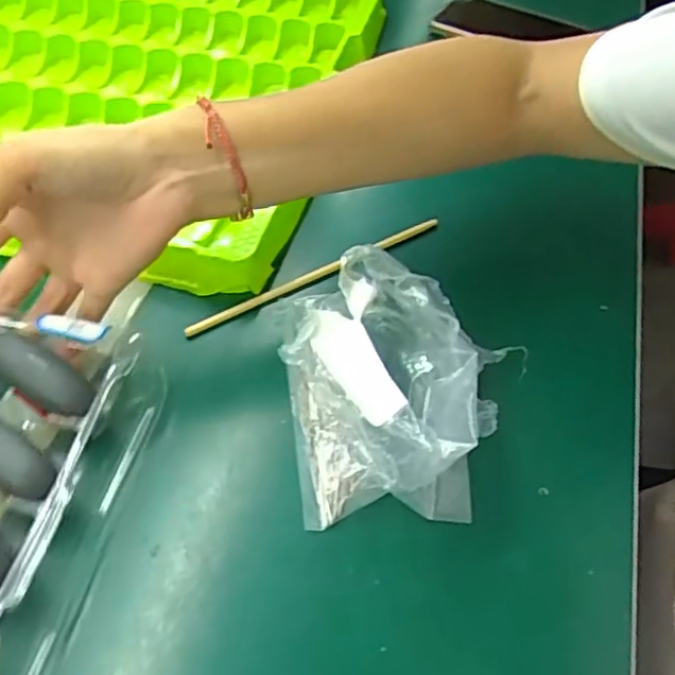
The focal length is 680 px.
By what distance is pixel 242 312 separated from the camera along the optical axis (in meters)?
0.419

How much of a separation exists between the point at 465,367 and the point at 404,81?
16.0cm

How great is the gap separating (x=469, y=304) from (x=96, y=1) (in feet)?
1.517

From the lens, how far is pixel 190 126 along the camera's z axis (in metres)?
0.330

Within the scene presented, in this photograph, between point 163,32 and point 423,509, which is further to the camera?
point 163,32

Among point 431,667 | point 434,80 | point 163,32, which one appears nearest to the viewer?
point 431,667

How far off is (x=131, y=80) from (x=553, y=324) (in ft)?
1.379

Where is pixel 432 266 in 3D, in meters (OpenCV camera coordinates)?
(0.065, -0.048, 0.466)

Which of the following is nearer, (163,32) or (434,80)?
(434,80)

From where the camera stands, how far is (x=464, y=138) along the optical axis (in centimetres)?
38.7

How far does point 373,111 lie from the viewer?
362 mm

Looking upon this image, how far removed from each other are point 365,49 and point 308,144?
0.287 meters

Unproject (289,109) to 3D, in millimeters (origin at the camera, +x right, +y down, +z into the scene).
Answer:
(-25, -117, 350)

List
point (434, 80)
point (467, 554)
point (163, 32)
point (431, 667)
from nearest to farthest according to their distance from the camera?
1. point (431, 667)
2. point (467, 554)
3. point (434, 80)
4. point (163, 32)

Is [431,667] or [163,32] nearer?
[431,667]

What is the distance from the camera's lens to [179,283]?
42.8cm

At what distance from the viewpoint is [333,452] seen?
345 millimetres

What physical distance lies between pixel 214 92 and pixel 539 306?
320 millimetres

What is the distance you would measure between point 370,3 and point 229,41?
5.19 inches

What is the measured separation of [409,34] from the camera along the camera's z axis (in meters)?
0.844

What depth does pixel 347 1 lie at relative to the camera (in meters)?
0.638

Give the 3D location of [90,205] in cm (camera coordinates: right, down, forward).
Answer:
(-12.1, -6.5, 33.3)

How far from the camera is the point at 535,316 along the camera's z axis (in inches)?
17.46
